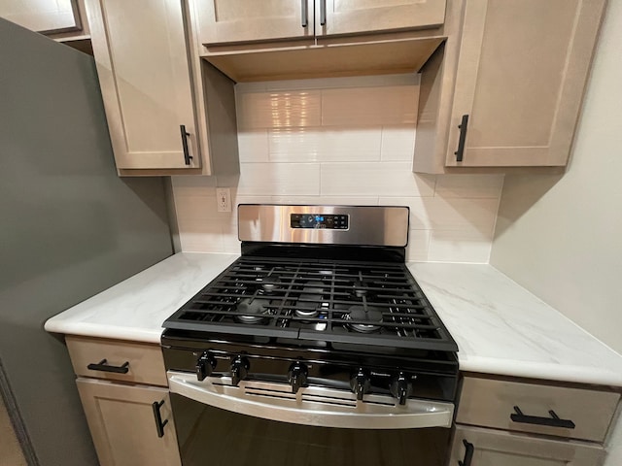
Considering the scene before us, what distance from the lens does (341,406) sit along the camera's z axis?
67cm

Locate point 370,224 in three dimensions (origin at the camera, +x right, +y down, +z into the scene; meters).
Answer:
(0.26, -0.04, 1.14)

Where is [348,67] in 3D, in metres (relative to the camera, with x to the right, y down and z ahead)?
(0.15, -0.64, 1.00)

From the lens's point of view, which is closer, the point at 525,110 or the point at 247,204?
the point at 525,110

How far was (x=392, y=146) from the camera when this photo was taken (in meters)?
1.12

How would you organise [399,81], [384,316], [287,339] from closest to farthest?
1. [287,339]
2. [384,316]
3. [399,81]

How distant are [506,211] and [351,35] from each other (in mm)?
897

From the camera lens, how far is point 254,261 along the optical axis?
1208mm

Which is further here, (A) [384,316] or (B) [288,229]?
(B) [288,229]

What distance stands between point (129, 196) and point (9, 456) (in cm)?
87

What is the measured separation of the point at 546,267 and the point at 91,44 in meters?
1.73

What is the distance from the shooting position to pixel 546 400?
62 centimetres

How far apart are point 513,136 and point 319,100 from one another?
0.72 meters

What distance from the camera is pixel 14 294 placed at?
2.32ft

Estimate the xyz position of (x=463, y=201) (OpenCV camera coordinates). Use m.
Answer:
(0.67, -0.14, 1.14)

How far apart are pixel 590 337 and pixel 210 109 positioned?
137cm

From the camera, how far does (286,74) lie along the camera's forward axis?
1.07 metres

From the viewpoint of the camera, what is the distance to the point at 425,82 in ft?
3.21

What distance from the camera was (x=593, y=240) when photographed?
0.70 metres

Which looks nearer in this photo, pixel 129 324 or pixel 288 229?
pixel 129 324

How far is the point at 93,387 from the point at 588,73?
1.77 metres

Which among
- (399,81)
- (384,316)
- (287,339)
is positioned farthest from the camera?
(399,81)

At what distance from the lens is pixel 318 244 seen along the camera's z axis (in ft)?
3.89
